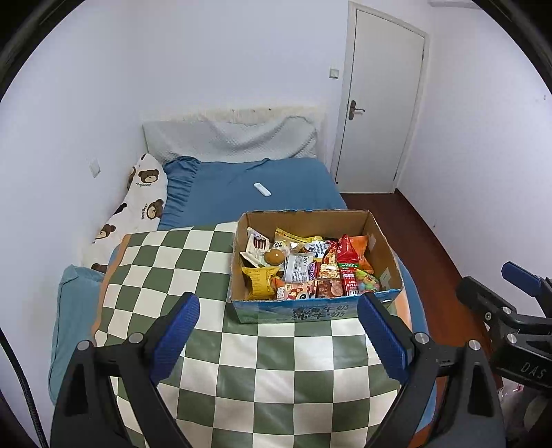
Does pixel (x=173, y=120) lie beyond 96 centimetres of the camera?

Yes

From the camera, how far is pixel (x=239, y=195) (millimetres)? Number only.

1362

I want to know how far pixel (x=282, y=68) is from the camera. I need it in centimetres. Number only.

128.5

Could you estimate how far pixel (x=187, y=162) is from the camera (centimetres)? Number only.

158.5

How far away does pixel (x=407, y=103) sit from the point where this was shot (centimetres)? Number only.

151.6

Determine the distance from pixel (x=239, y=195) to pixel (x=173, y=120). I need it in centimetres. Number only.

91.0

